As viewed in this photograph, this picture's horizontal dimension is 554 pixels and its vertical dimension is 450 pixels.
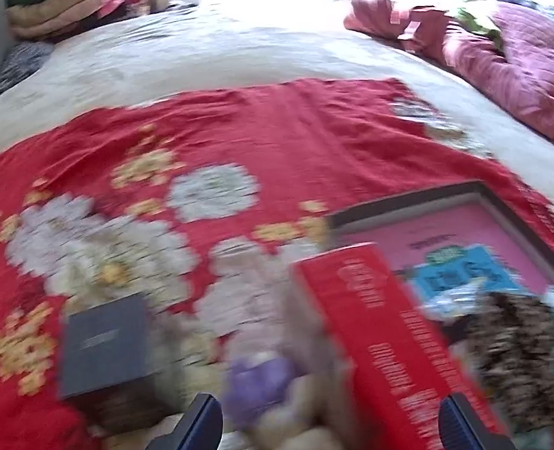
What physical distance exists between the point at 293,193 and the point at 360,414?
294 millimetres

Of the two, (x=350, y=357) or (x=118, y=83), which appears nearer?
(x=350, y=357)

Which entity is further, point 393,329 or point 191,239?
point 191,239

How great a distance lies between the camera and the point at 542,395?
0.19 m

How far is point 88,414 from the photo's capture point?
214 millimetres

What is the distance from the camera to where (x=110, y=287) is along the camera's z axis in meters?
0.34

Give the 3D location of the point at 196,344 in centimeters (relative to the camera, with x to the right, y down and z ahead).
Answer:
(-6.9, 9.6, 29.0)

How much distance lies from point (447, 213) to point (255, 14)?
4.128 feet

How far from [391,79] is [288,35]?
1.579 ft

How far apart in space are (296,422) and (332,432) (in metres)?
0.02

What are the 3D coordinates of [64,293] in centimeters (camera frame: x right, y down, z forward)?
(-22.3, 5.8, 33.4)

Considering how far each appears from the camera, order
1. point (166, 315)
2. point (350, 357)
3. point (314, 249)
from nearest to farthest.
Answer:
1. point (350, 357)
2. point (166, 315)
3. point (314, 249)

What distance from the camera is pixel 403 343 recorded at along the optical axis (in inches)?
7.74

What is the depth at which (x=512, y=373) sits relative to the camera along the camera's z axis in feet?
0.64

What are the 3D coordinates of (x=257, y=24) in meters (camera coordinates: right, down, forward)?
(-0.093, -0.707, 1.152)

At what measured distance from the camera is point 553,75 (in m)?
0.64

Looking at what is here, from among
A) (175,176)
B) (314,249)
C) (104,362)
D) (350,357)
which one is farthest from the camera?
(175,176)

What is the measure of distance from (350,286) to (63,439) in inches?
10.19

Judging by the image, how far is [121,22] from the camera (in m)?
1.40

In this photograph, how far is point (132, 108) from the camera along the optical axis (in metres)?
0.59

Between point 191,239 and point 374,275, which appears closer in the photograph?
point 374,275

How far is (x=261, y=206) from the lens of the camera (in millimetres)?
416

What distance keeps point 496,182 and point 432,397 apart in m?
0.39
